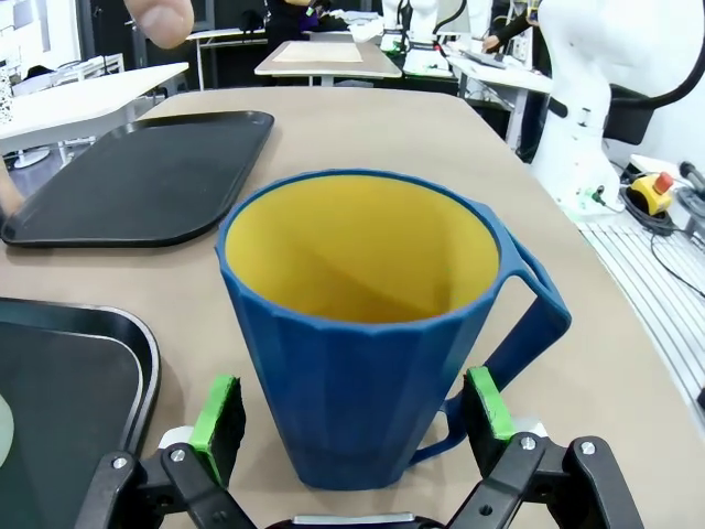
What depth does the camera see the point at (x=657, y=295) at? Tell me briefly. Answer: In camera coordinates, the point at (x=657, y=295) has a depth of 490 millimeters.
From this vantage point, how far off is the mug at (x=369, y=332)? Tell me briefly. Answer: In camera coordinates, the mug at (x=369, y=332) has a depth of 78 millimeters.
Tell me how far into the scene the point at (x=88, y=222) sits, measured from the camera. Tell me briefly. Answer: From the lens, the point at (x=88, y=222) is about 319 millimeters away.
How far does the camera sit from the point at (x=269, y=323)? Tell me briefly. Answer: The camera is separated from the point at (x=269, y=323) by 85 millimeters.
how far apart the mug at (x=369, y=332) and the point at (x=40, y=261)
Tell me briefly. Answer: Taking depth into account, the mug at (x=369, y=332) and the point at (x=40, y=261) are 343 millimeters apart.
